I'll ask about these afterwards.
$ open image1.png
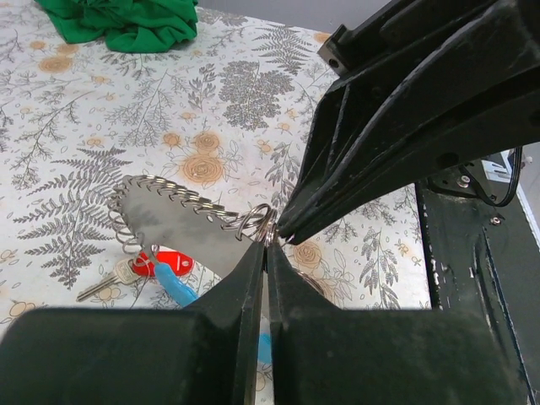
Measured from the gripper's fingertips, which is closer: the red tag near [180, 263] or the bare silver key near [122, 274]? The red tag
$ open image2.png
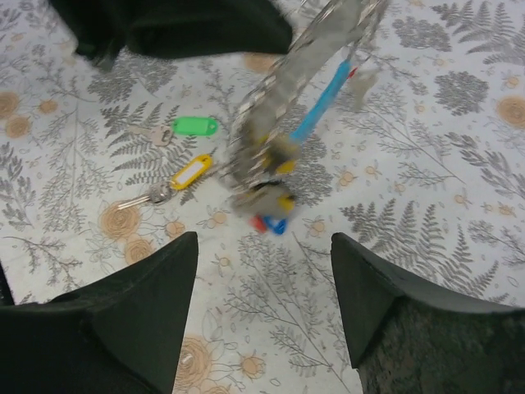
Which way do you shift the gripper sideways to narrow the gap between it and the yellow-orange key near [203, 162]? Left
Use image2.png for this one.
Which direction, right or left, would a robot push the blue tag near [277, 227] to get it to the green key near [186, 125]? Left
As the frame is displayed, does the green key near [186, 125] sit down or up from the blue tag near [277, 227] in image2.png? Up
